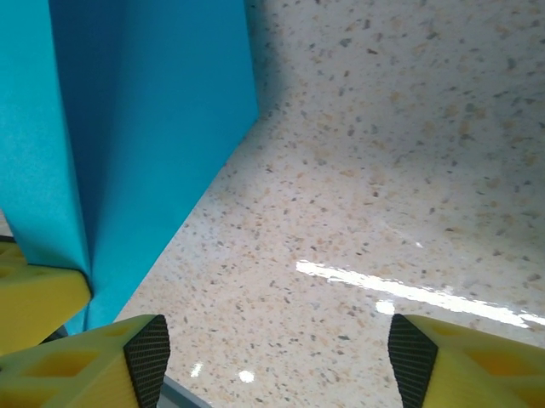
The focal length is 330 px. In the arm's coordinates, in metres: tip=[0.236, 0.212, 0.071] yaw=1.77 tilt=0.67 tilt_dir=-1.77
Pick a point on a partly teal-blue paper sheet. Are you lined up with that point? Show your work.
Partly teal-blue paper sheet: at (128, 95)
Where the gripper would land, going straight down: (367, 259)
Gap right in the picture ≈ -0.062 m
Gap up in the picture ≈ 0.068 m
Picture right, in the arm's axes = (cos(yaw), sin(yaw)) = (cos(1.77), sin(1.77)) = (-0.198, 0.980)
Picture up, in the arm's axes = (-sin(yaw), cos(yaw)) = (-0.980, -0.198)
Move = gap right × picture right + gap up × picture up = -0.062 × (-0.198, 0.980) + 0.068 × (-0.980, -0.198) = (-0.054, -0.074) m
New position = tip + move = (0.236, 0.212) + (-0.054, -0.074) = (0.182, 0.138) m
Length of the move = √((-0.054)² + (-0.074)²) = 0.092 m
Lined up (within 0.02 m)? 0.092 ≥ 0.02, so no
